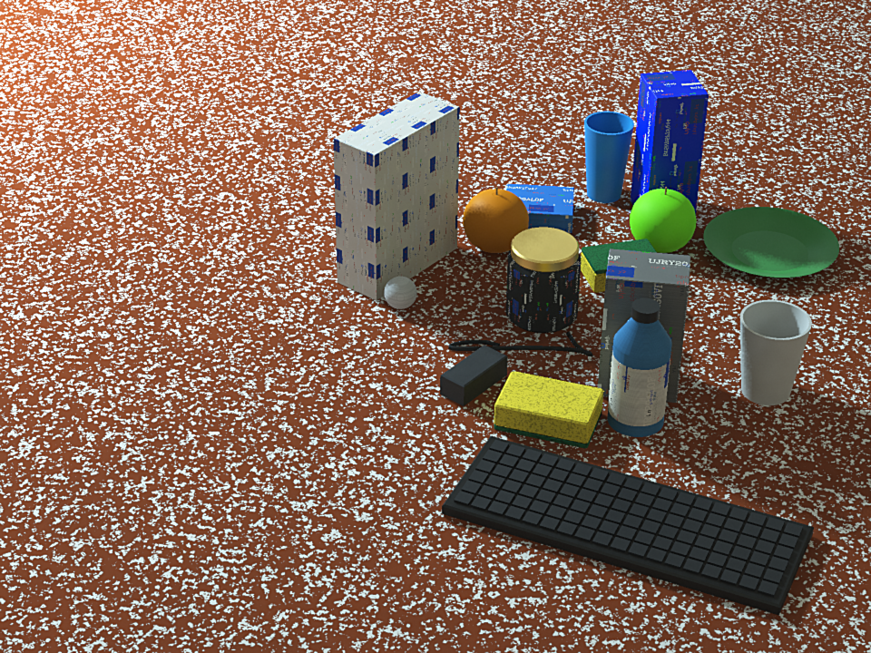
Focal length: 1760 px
[INFO] measured depth of the plate at (771, 241): 2.27 m
[INFO] the cup at (771, 349) distance from lens: 1.93 m
[INFO] the point at (635, 476) depth value: 1.86 m
